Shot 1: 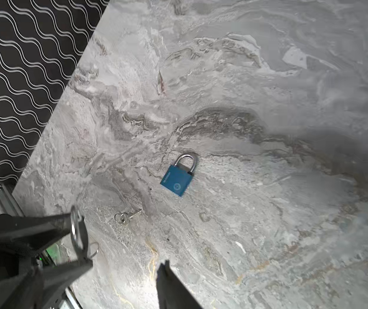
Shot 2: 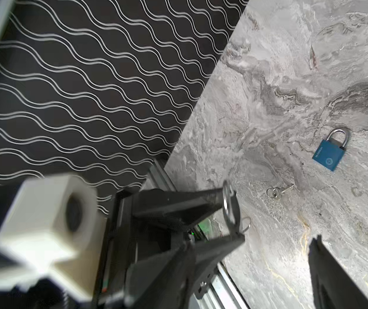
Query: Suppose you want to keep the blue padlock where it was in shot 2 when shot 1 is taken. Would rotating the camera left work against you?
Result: No.
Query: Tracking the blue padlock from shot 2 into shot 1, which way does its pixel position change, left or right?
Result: Left.
